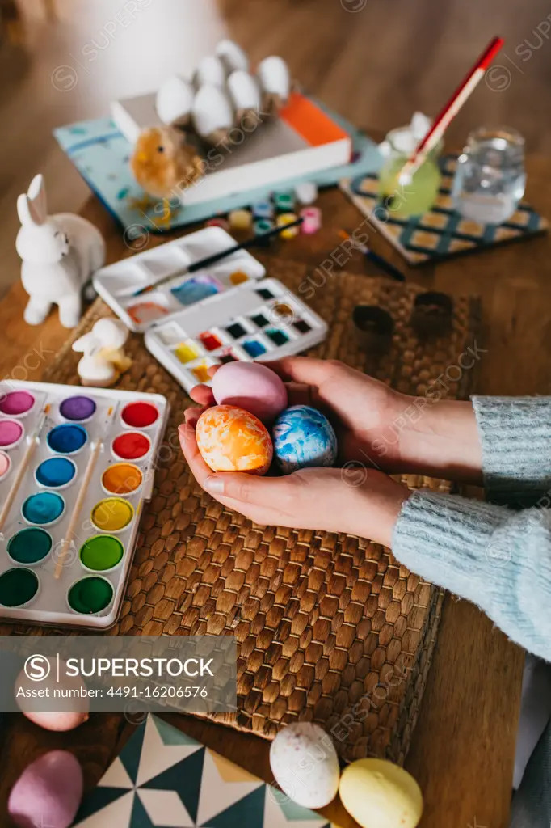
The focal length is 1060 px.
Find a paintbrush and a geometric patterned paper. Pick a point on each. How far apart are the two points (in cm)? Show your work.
Paintbrush: at (214, 259), depth ≈ 99.0 cm
Geometric patterned paper: at (439, 221), depth ≈ 106.8 cm
Offset in the image plane ≈ 22.7 cm
Depth offset = 106.8 - 99.0 = 7.8 cm
Distance = √(offset in the image plane² + depth offset²) = √(22.7² + 7.8²) = 24.0 cm
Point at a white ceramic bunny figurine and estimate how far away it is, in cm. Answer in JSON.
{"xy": [56, 256], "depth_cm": 90.5}
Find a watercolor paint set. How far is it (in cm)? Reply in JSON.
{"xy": [208, 306], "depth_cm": 94.7}
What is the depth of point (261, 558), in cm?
79.5
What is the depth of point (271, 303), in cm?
95.1
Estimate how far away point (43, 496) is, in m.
0.81
